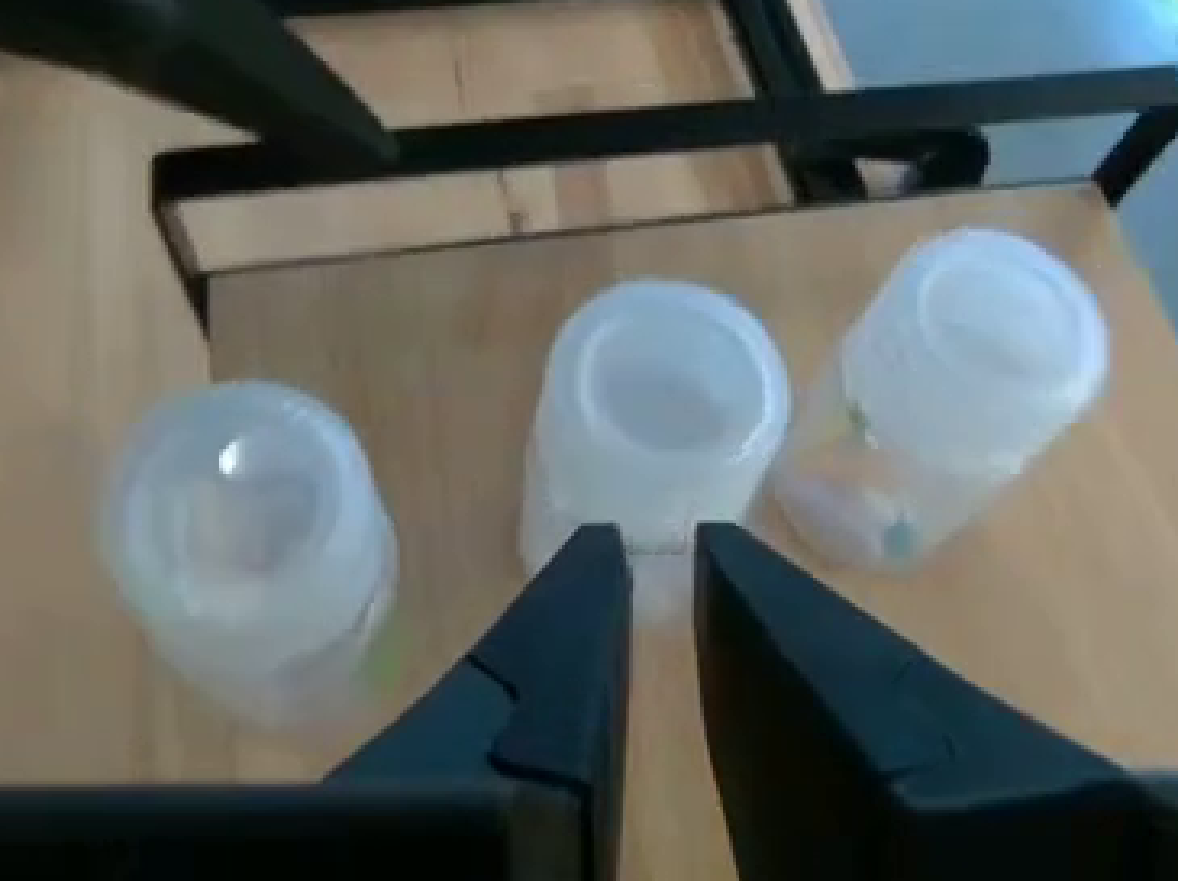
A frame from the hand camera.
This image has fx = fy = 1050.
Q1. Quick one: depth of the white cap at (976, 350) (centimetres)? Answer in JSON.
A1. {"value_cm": 15.1}

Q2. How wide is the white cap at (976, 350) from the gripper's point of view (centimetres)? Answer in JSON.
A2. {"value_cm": 3.2}

